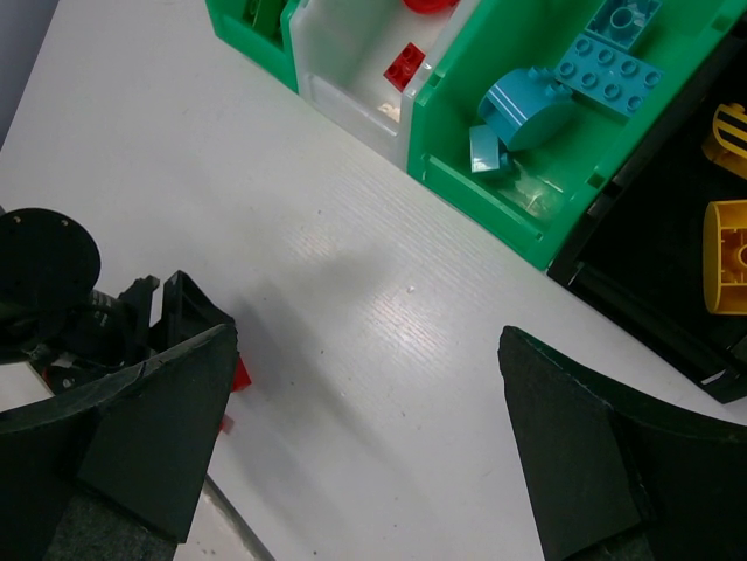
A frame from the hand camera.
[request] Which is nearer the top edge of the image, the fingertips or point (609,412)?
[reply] the fingertips
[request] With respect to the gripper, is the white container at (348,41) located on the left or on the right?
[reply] left
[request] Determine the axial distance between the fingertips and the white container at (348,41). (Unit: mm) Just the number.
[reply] 294
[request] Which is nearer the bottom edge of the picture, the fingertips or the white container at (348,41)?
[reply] the fingertips
